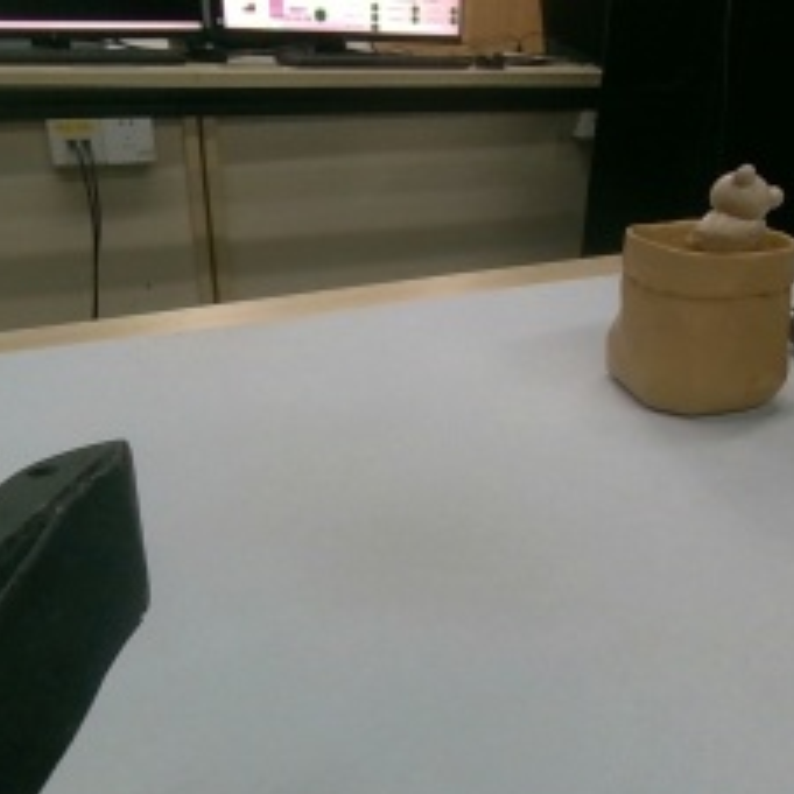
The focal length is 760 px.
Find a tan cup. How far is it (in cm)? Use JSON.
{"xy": [697, 337], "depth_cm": 33.3}
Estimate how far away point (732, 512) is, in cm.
28.5
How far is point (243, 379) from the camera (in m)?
0.37
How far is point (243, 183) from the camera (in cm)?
144.8
